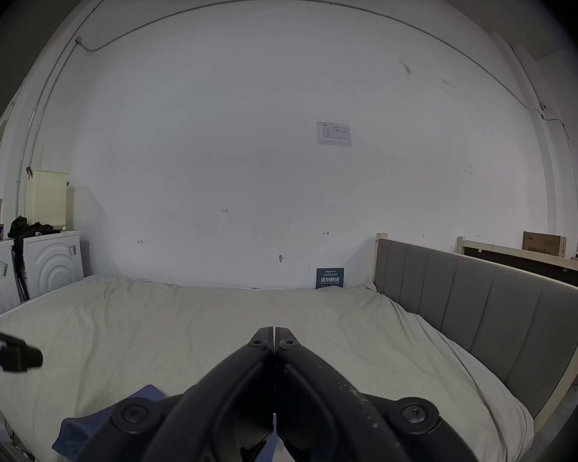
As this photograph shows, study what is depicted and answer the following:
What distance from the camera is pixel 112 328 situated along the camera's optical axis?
1.596ft

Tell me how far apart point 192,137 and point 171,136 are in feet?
0.56

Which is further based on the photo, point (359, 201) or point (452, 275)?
point (359, 201)

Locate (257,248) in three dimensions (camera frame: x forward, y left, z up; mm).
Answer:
(1190, 189, -103)

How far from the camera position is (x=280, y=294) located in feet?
3.47

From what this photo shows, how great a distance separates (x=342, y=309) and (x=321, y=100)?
127.2 centimetres

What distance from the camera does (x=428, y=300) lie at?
23.97 inches

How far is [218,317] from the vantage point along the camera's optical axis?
2.406 feet

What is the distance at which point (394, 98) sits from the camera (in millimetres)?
1193

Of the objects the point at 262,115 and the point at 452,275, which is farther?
the point at 262,115

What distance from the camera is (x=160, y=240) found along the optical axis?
115.3 centimetres

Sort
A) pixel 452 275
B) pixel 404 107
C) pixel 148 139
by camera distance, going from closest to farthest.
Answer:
1. pixel 452 275
2. pixel 148 139
3. pixel 404 107

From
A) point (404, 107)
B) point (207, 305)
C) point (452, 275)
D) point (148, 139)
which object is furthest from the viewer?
point (404, 107)

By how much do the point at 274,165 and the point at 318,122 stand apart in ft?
1.35

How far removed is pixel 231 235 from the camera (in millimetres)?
1178

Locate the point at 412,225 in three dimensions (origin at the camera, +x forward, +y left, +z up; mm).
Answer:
(1242, -864, 49)

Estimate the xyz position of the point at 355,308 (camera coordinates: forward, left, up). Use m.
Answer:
(0.833, -0.303, -0.346)

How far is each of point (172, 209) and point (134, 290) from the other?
0.56 m

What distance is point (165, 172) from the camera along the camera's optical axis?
1.14m

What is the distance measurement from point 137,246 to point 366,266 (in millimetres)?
1576

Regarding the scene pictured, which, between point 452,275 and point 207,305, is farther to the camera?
point 207,305

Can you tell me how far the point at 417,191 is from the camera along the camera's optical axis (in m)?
1.23

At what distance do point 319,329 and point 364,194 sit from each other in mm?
877
